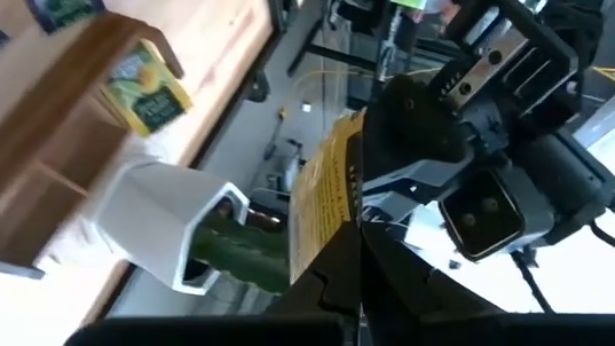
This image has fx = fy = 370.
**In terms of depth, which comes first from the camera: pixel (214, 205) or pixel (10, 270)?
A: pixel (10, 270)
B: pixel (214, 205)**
A

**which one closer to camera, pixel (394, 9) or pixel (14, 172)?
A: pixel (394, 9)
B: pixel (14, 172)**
B

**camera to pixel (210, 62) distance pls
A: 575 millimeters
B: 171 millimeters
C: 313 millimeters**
A

